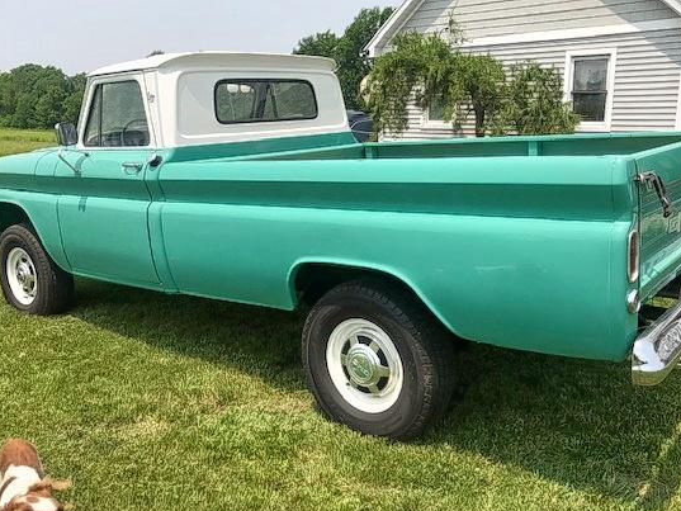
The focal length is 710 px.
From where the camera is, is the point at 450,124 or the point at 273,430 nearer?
the point at 273,430

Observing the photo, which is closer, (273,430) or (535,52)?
(273,430)

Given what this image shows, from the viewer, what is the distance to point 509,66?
13.3m

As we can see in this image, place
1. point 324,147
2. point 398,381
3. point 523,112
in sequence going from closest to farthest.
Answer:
point 398,381, point 324,147, point 523,112

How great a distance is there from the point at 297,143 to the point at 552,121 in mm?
7920

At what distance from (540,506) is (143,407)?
2.12m

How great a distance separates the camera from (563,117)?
38.5ft

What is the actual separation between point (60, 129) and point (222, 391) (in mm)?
2250

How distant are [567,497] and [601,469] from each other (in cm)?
29

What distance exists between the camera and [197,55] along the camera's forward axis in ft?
14.1

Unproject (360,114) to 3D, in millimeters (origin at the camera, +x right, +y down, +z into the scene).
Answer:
(491, -3402, 17001)

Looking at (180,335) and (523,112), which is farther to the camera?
(523,112)

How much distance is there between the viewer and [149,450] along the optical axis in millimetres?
3392

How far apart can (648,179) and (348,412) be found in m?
1.77

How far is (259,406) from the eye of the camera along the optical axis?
12.7 feet

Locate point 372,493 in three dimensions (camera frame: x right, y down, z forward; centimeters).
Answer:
(13, 100, 298)

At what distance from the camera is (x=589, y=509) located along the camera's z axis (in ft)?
9.30

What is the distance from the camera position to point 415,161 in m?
2.93

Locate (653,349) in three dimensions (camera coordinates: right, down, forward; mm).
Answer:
(1167, 350, 2637)

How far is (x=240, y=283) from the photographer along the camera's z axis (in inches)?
146

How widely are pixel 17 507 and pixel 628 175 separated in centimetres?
232

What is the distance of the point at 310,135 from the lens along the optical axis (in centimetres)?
512

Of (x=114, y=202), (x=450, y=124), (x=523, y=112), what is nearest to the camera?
(x=114, y=202)
